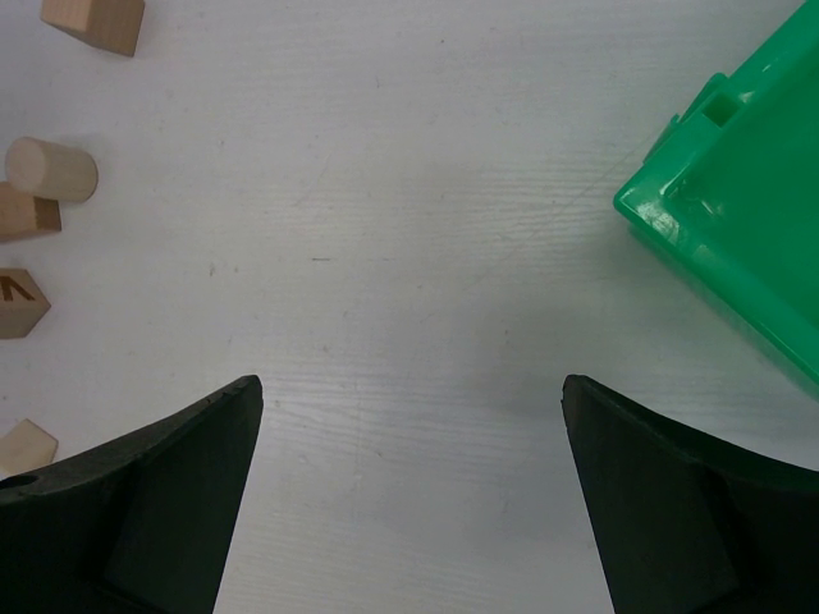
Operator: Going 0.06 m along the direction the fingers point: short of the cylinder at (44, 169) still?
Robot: yes
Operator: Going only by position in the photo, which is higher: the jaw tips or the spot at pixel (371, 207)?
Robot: In the photo, the spot at pixel (371, 207) appears higher than the jaw tips.
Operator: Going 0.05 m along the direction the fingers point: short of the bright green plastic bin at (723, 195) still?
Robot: yes
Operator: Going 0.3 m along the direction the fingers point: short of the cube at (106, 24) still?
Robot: no
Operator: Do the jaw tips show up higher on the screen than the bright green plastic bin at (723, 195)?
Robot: No.
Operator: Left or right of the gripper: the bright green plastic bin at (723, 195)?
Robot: Right.
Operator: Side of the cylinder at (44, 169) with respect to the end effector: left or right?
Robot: My answer: left.
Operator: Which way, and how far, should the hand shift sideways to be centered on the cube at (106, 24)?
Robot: From here, 0.158 m left.
